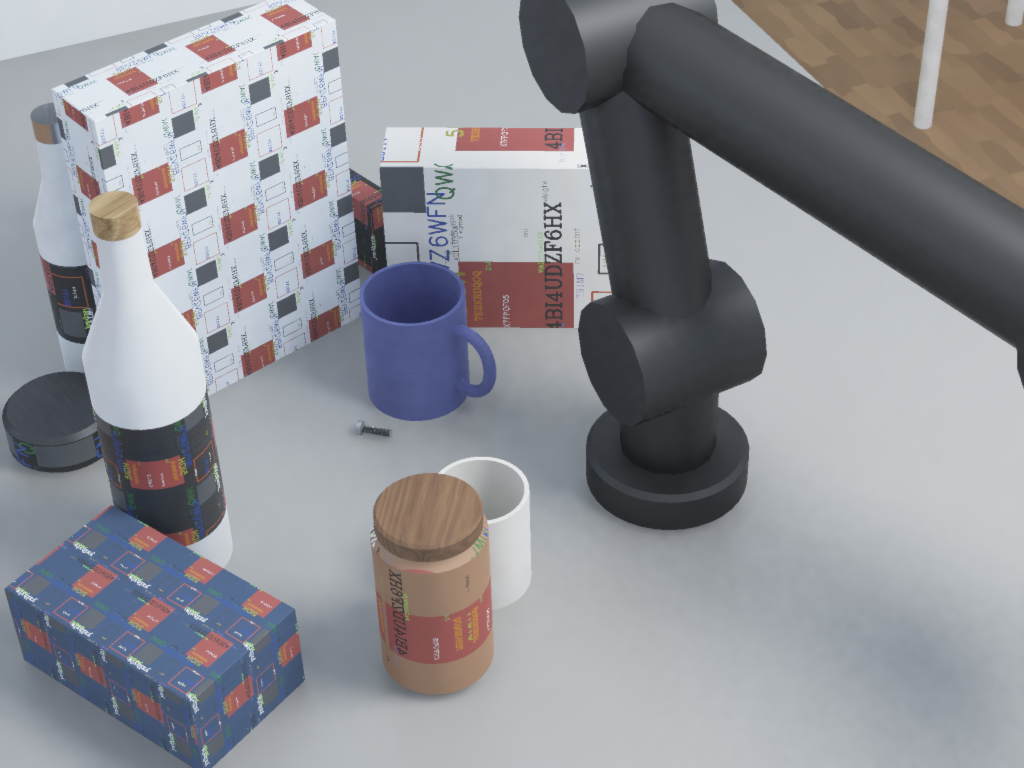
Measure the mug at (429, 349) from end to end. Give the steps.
True size ≈ 11.9 cm
Opposite edges: (420, 262), (436, 417)
Size in pixels = √((436 - 420)² + (417 - 262)²) = 156 px
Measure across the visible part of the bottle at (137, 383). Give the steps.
True size ≈ 7.3 cm
Opposite edges: (89, 392), (203, 373)
Size in pixels = √((203 - 89)² + (392 - 373)²) = 116 px
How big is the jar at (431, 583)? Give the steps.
True size ≈ 15.0 cm
Opposite edges: (426, 473), (437, 694)
Size in pixels = √((437 - 426)² + (694 - 473)²) = 221 px
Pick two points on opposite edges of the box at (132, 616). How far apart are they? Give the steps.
True size ≈ 18.3 cm
Opposite edges: (42, 559), (274, 707)
Size in pixels = √((274 - 42)² + (707 - 559)²) = 275 px
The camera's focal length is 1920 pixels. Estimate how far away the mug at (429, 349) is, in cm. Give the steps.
Depth = focal length × true size / size in pixels = 1920 × 11.9 / 156 = 146.5 cm
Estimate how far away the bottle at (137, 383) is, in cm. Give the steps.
Depth = focal length × true size / size in pixels = 1920 × 7.3 / 116 = 120.8 cm
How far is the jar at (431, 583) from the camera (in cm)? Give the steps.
Depth = focal length × true size / size in pixels = 1920 × 15.0 / 221 = 130.3 cm
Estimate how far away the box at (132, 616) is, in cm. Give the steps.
Depth = focal length × true size / size in pixels = 1920 × 18.3 / 275 = 127.8 cm
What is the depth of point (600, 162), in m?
1.266
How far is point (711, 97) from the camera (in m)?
1.180
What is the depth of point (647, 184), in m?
1.259
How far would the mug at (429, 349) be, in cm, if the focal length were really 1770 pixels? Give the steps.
Depth = focal length × true size / size in pixels = 1770 × 11.9 / 156 = 135.0 cm
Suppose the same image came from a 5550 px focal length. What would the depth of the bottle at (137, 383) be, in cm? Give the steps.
Depth = focal length × true size / size in pixels = 5550 × 7.3 / 116 = 349.3 cm
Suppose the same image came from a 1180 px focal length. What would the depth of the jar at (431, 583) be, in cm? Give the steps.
Depth = focal length × true size / size in pixels = 1180 × 15.0 / 221 = 80.1 cm
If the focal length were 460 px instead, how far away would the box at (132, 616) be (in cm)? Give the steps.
Depth = focal length × true size / size in pixels = 460 × 18.3 / 275 = 30.6 cm
